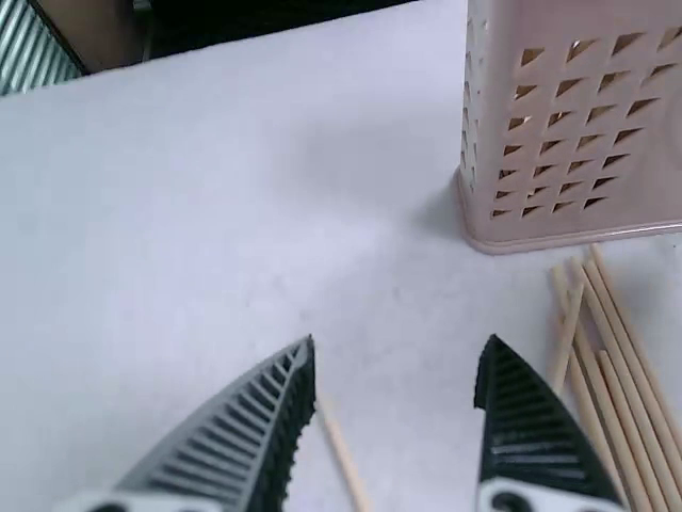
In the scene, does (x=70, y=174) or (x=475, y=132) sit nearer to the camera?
(x=475, y=132)

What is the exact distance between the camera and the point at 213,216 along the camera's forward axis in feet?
1.168

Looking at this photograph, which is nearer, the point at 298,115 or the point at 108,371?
the point at 108,371

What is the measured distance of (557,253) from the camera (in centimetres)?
29.8

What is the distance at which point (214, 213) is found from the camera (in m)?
0.357

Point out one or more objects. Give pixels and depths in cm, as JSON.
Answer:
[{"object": "loose chopstick", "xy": [343, 453], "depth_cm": 25.4}, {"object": "basket", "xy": [575, 116], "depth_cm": 22.3}]

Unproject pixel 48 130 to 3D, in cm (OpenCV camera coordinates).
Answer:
(-26.7, -11.6, 44.0)

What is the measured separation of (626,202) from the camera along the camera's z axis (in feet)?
0.915

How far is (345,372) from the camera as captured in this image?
0.278 meters

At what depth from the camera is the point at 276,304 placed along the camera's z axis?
1.013 feet

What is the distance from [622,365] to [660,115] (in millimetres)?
127

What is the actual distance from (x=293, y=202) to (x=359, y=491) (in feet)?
0.642

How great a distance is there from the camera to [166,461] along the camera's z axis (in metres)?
0.084

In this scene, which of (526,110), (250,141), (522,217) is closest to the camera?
(526,110)

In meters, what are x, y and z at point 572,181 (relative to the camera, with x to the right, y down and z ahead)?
(0.126, -0.041, 0.262)

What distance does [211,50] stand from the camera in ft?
1.516

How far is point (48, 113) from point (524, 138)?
0.432 meters

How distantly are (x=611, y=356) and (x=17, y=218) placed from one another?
0.433 m
